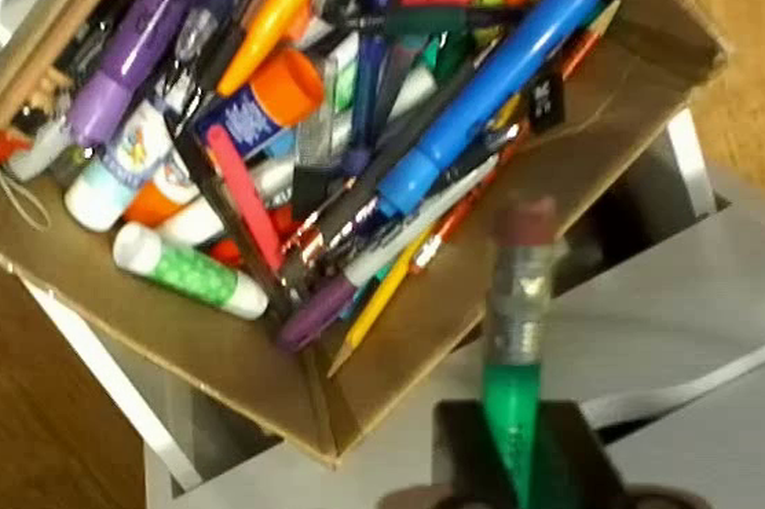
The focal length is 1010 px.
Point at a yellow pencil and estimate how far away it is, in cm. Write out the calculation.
Location: (403, 262)
Edge pixels: (328, 374), (424, 233)
Size in the image = √((424 - 328)² + (374 - 233)²) = 171 px
Actual size ≈ 7.9 cm
Distance from the camera = focal length × actual size / size in the image = 1010 × 7.9 / 171 = 46.7 cm
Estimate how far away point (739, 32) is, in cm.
96.2
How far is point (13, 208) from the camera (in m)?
0.39
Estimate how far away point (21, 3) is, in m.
0.53
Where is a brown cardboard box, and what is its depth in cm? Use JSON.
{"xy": [659, 55], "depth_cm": 40.6}
